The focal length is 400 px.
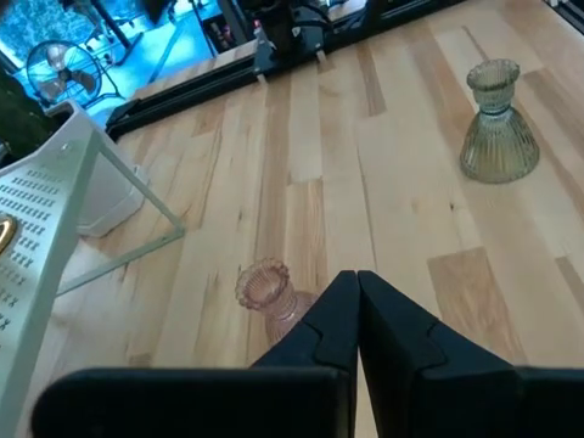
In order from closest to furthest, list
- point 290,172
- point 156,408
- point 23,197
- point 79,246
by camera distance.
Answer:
point 156,408, point 23,197, point 290,172, point 79,246

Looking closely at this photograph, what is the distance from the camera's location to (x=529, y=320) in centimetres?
26.8

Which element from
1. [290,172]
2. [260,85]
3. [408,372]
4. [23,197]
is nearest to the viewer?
[408,372]

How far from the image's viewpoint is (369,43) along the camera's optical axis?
25.75 inches

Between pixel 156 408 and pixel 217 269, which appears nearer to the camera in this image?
pixel 156 408

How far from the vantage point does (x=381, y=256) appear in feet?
1.182

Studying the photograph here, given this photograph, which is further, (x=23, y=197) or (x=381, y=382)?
(x=23, y=197)

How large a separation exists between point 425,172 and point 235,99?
42.8 centimetres

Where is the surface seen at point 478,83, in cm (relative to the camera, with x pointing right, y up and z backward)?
(15.5, 11.3, -31.5)

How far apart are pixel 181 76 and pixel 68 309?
1.951 feet

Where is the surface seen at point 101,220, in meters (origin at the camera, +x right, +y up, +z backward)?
(-0.265, -0.003, -0.572)

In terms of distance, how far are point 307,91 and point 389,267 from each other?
37.7 centimetres

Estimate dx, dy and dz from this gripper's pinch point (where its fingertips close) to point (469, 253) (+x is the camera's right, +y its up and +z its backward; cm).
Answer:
(13.2, -0.9, -21.5)

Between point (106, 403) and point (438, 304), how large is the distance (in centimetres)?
30.5

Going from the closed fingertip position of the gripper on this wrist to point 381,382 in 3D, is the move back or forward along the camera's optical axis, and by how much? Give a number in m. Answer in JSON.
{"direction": "back", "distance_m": 0.030}

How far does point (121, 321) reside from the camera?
17.71 inches

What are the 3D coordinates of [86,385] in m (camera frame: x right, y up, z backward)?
(-0.018, -0.015, -0.036)

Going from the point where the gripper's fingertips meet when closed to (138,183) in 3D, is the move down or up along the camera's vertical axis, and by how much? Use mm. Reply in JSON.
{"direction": "up", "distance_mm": 60}

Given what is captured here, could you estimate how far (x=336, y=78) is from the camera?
0.617 metres

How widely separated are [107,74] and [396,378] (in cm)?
449.1

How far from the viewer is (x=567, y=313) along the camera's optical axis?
0.854 ft

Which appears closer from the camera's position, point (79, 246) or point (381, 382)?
point (381, 382)

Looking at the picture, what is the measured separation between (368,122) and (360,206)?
0.147 m

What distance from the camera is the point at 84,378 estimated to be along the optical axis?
0.036m

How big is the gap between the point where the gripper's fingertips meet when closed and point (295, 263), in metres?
0.293

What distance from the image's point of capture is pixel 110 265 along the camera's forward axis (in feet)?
1.731

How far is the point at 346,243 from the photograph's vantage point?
387mm
